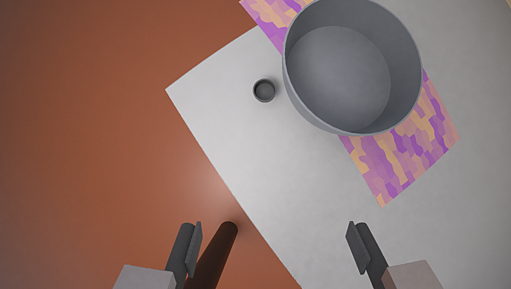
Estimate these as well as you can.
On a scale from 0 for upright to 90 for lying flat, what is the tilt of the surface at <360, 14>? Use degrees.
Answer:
3 deg.
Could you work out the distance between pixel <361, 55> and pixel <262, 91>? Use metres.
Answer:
0.176m.
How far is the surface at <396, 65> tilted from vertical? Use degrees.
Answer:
6 deg.
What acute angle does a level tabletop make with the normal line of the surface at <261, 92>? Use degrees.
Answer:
90 deg.
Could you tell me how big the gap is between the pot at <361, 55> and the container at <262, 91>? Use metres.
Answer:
0.013m.
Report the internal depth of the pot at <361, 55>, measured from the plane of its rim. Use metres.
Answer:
0.088m.
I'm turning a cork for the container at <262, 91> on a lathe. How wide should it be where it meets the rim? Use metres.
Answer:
0.031m.
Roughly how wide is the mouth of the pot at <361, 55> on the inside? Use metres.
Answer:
0.189m.
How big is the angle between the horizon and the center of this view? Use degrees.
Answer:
86 deg.
